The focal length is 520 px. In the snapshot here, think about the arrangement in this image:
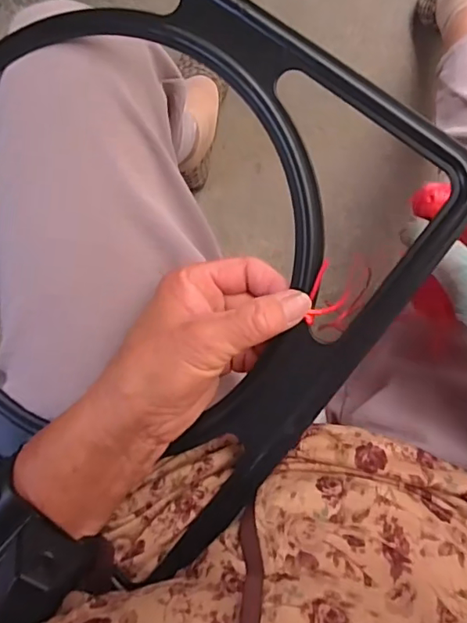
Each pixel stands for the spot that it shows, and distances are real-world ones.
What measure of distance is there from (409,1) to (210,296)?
2.393 feet

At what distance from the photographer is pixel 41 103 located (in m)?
0.310

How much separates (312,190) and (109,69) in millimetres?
150

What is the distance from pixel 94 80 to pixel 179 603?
28.3cm

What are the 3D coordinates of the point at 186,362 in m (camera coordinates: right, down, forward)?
(-0.023, 0.022, 0.272)

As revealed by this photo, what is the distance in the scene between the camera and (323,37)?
78.3cm

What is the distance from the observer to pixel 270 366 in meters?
0.301

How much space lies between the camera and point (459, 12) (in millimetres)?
642

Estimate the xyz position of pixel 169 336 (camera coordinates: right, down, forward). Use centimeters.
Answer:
(-3.2, 0.9, 27.4)

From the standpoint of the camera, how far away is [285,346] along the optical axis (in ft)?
0.973

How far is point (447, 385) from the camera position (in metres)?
0.384

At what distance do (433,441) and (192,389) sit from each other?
0.195 metres

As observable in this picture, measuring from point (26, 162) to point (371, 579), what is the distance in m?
0.298

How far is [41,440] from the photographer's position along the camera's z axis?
0.294m

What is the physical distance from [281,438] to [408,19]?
2.450ft

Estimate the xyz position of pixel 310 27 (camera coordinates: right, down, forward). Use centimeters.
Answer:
(12.7, -46.7, 78.2)

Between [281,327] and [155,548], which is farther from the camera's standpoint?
[155,548]

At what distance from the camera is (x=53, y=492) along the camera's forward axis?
0.284 m

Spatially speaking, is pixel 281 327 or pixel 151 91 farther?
pixel 151 91

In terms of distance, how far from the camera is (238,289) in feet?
1.011
